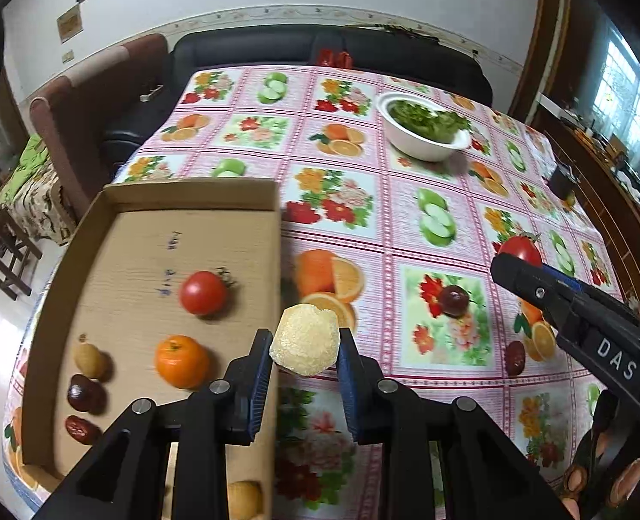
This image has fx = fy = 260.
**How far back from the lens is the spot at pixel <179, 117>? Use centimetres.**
It's 36.5 cm away.

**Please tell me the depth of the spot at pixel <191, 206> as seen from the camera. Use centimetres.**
Somewhere near 24.7 cm.

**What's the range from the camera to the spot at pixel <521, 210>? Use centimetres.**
Around 31.3 cm.

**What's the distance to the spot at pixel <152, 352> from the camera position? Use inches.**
Somewhere near 6.4 in.

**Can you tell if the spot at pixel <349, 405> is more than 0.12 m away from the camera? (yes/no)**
No.

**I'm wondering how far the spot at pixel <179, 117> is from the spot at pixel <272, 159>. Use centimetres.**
The distance is about 22.7 cm.

